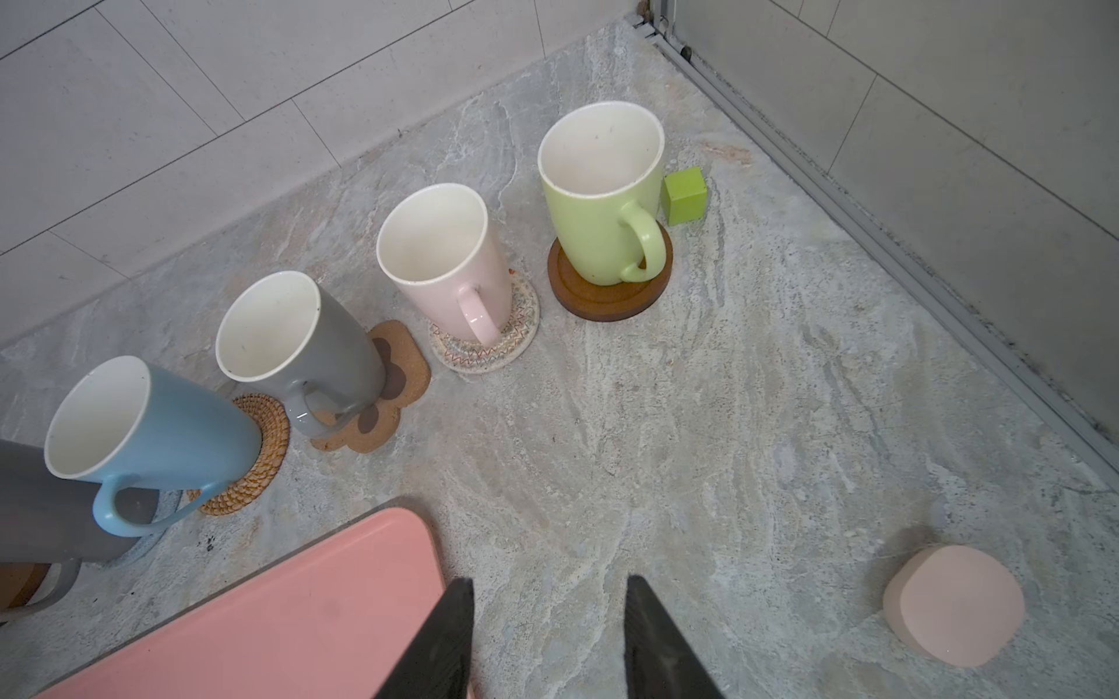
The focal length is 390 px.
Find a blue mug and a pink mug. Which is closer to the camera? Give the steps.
Blue mug: at (141, 430), depth ≈ 26.2 cm
Pink mug: at (440, 258), depth ≈ 31.5 cm
Compare the depths: 26.2 < 31.5
Answer: blue mug
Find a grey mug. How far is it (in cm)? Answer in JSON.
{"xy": [301, 367], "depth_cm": 26.0}
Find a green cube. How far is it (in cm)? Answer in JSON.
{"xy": [685, 187], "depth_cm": 33.2}
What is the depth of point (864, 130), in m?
0.345
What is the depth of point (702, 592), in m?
0.249
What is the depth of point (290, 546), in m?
0.326
